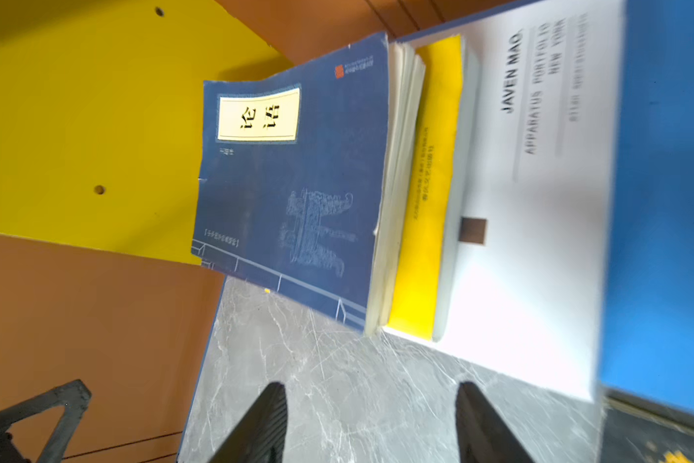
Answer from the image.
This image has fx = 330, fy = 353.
- Shifting the gripper to the camera's right: is that moving closer to the navy book @ x=296, y=128?
- No.
- From the camera's viewpoint, on which side of the navy book @ x=296, y=128 is the yellow book @ x=418, y=283 not located: right or left?
- Left.
